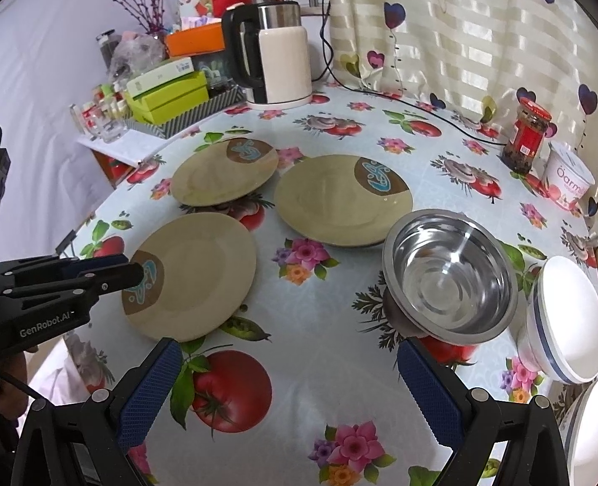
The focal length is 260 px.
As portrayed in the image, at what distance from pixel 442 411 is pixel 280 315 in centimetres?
15.8

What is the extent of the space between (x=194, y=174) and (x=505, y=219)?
424 mm

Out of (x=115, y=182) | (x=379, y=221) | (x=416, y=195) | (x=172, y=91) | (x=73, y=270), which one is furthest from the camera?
(x=115, y=182)

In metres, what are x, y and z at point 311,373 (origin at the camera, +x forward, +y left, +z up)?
(0.176, -0.010, -0.097)

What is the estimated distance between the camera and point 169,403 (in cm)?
16.1

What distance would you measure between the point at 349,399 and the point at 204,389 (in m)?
0.11

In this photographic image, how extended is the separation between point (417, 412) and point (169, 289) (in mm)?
245

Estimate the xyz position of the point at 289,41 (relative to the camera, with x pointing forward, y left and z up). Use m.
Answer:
(0.376, 0.013, 0.378)

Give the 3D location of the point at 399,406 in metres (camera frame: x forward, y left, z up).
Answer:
(0.152, -0.076, -0.118)

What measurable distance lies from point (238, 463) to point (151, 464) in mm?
78

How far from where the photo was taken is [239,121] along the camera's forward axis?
0.46 meters

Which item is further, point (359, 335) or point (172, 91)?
point (172, 91)

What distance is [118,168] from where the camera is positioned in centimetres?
82.9

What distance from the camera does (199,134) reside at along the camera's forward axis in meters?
0.44

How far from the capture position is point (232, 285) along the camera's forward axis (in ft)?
0.72

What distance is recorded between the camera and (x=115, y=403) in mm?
54

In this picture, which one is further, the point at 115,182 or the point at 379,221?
the point at 115,182

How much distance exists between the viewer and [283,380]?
17.4cm

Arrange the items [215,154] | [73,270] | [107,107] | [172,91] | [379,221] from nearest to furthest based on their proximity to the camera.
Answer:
[73,270], [379,221], [215,154], [172,91], [107,107]

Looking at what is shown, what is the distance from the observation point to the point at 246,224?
277 millimetres

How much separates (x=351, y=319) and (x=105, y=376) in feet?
0.79

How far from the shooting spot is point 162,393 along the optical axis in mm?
79

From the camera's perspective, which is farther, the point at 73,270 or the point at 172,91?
the point at 172,91
